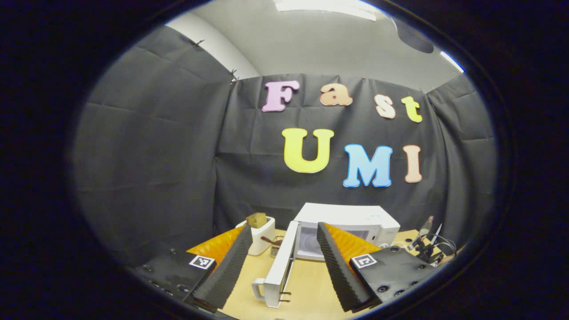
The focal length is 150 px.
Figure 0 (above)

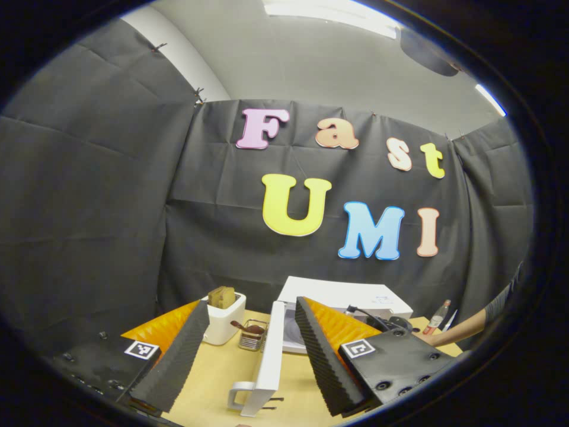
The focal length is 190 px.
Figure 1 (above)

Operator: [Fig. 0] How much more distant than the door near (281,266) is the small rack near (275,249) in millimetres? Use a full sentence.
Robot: The small rack near (275,249) is more remote from the camera than the door near (281,266) by 322 mm.
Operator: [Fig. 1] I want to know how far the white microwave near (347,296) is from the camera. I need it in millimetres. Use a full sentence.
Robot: The white microwave near (347,296) lies at roughly 554 mm from the camera.
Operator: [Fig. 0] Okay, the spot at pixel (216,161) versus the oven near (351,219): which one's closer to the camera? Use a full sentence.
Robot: Of the spot at pixel (216,161) and the oven near (351,219), the shallower in depth is the oven near (351,219).
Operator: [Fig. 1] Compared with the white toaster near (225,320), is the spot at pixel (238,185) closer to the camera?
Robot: no
